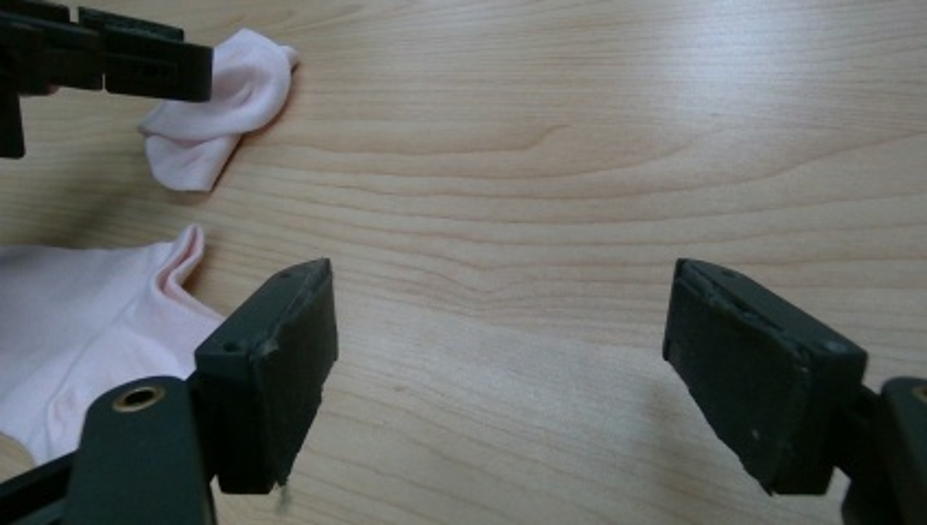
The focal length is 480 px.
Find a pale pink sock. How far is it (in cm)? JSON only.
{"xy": [195, 132], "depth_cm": 22.4}
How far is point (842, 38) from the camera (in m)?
0.170
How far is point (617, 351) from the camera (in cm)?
13.0
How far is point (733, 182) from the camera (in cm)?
14.9
